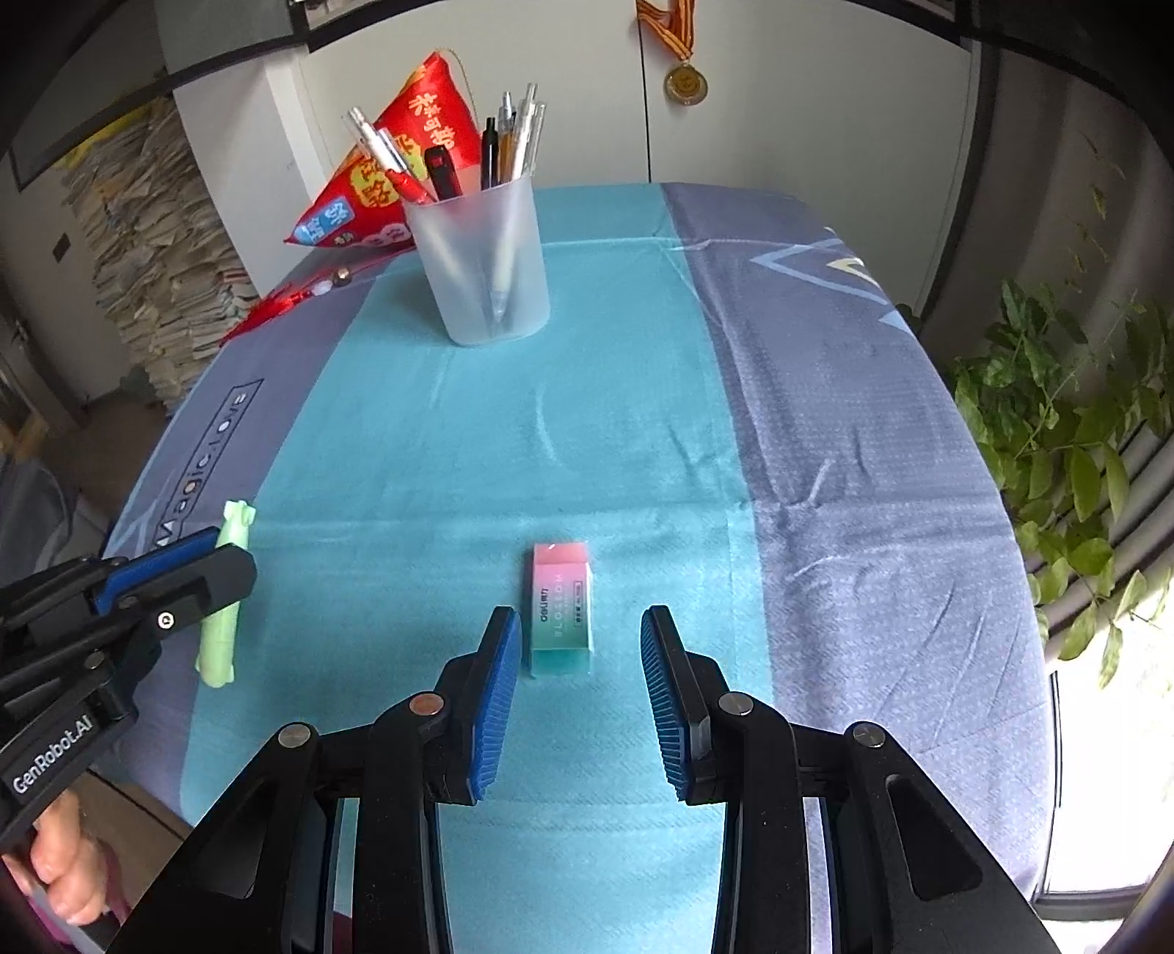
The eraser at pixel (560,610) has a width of 19 mm.
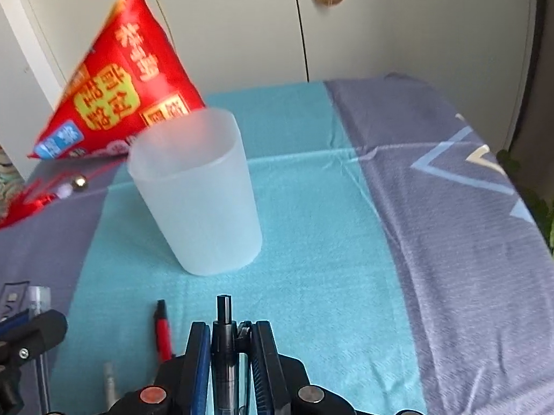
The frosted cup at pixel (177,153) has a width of 62 mm.
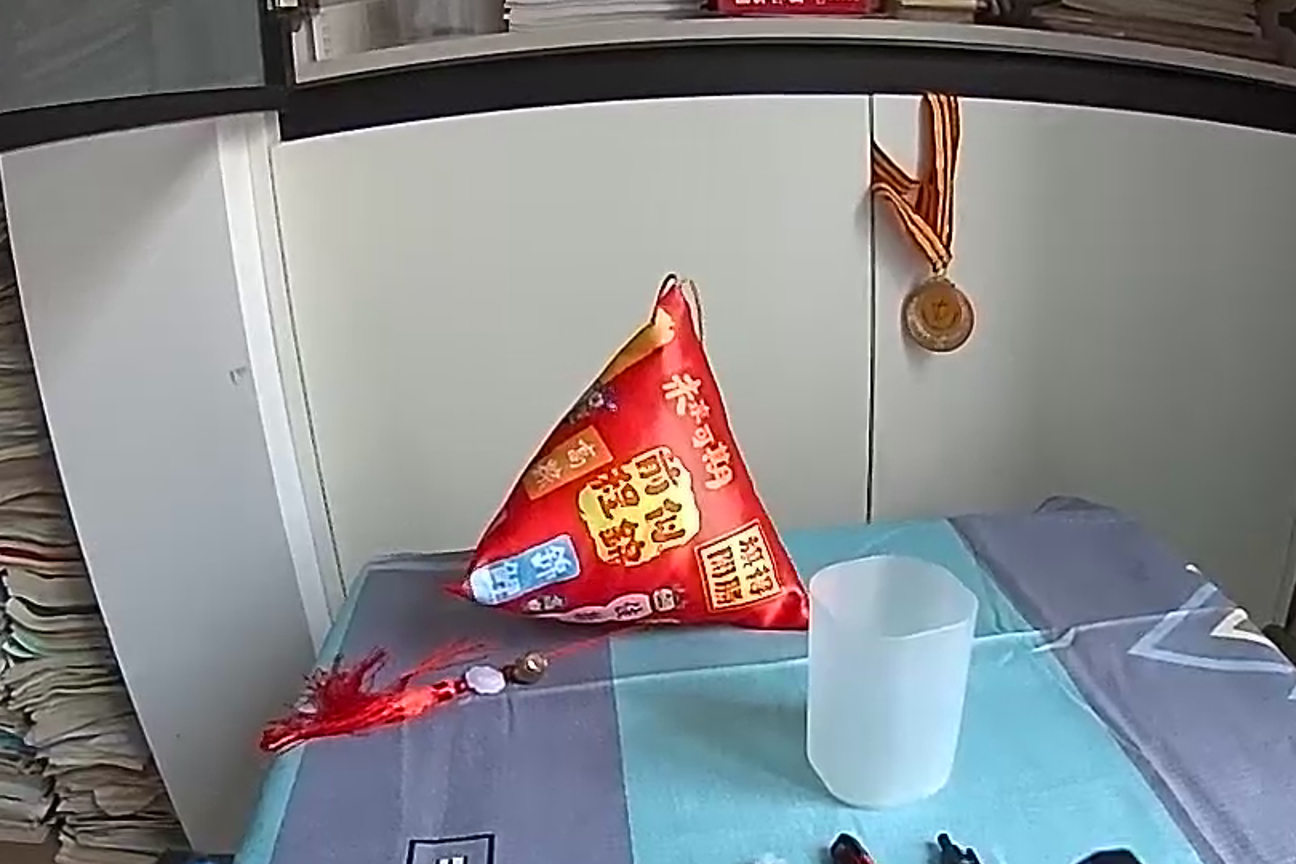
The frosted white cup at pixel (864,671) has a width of 70 mm.
